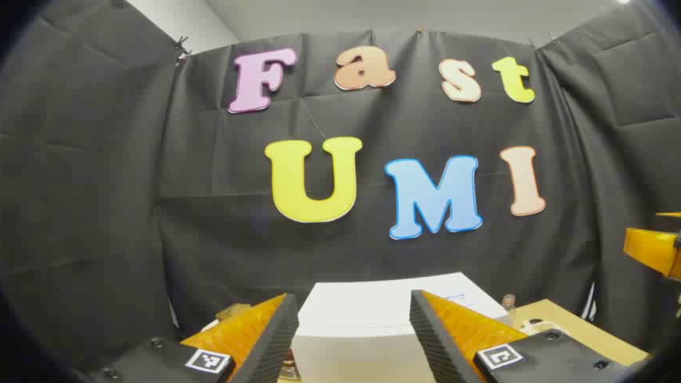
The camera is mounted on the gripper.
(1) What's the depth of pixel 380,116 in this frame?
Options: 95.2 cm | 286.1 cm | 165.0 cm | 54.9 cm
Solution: 95.2 cm
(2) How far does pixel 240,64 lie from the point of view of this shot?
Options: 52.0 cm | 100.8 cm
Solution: 100.8 cm
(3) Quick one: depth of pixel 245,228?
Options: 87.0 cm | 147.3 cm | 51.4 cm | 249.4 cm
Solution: 87.0 cm
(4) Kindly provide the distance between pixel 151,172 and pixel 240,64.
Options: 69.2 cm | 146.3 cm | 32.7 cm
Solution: 69.2 cm
